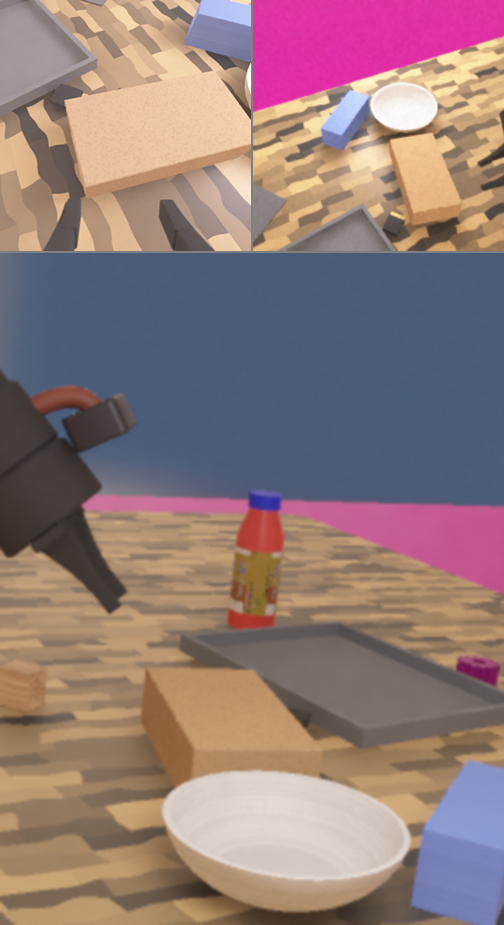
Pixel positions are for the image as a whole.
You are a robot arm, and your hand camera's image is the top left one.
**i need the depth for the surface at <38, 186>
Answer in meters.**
0.176 m

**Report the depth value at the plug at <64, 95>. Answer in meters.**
0.216 m

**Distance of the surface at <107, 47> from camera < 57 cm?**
yes

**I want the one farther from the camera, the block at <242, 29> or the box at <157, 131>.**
the block

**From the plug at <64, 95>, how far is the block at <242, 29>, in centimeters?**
21.0 cm

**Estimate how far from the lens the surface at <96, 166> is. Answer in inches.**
6.0 in

